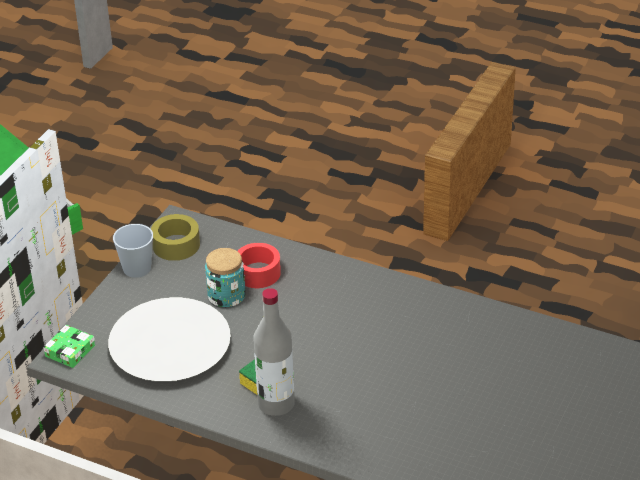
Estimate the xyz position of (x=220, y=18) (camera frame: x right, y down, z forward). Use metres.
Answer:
(-0.362, -0.806, 5.835)

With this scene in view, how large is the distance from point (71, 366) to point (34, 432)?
833 millimetres

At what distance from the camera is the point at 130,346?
343.5 cm

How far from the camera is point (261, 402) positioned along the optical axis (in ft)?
10.732

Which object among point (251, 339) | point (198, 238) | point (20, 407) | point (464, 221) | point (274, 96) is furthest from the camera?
point (274, 96)

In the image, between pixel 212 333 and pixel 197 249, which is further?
pixel 197 249

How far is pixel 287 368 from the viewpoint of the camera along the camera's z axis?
3.208 meters

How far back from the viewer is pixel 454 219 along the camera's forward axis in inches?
190.22

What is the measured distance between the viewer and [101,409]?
432.4 cm

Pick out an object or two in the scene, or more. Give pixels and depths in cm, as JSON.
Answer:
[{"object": "box", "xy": [69, 346], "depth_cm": 340.8}]

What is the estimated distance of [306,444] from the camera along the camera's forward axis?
321.4 cm

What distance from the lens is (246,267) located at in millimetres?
3563

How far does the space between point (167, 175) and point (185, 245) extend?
4.934ft

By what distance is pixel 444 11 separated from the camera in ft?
19.149

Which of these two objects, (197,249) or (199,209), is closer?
(197,249)

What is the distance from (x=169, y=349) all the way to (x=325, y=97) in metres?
2.155

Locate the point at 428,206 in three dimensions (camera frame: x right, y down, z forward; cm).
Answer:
(32.4, -10.0, 478.0)

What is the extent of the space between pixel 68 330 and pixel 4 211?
447mm
